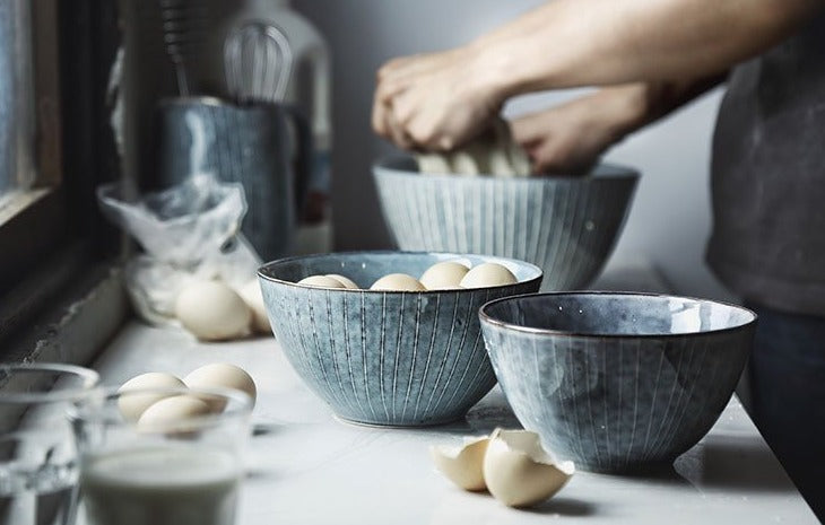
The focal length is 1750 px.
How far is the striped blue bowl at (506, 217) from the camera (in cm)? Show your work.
Edges: (374, 183), (636, 193)
Real size ≈ 22.5 cm
Apparent size = √((636 - 374)² + (193 - 183)²) = 262 px
Depth = focal length × real size / apparent size = 1750 × 22.5 / 262 = 150.3 cm
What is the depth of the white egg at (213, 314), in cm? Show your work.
Edges: (175, 313), (252, 313)
Real size ≈ 5.8 cm
Apparent size = 252 - 175 = 77 px
Depth = focal length × real size / apparent size = 1750 × 5.8 / 77 = 131.8 cm
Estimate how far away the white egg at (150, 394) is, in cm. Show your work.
Edges: (123, 415), (179, 377)
Real size ≈ 3.7 cm
Apparent size = √((179 - 123)² + (415 - 377)²) = 68 px
Depth = focal length × real size / apparent size = 1750 × 3.7 / 68 = 95.2 cm
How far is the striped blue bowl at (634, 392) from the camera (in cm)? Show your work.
Edges: (479, 327), (755, 327)
Real size ≈ 15.0 cm
Apparent size = 755 - 479 = 276 px
Depth = focal length × real size / apparent size = 1750 × 15.0 / 276 = 95.1 cm
